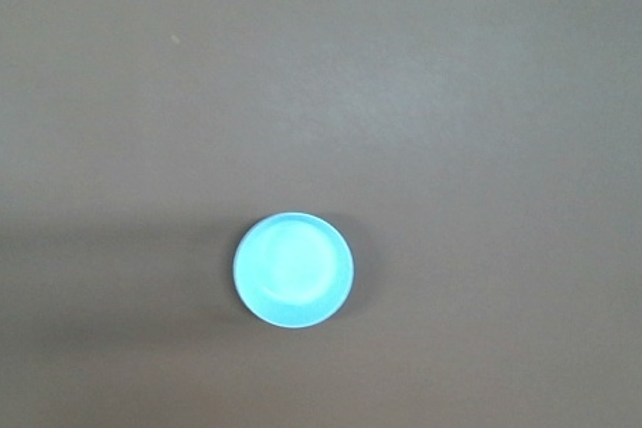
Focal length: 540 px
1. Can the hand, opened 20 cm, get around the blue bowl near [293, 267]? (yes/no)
yes
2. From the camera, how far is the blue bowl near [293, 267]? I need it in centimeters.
58.9 cm from the camera.
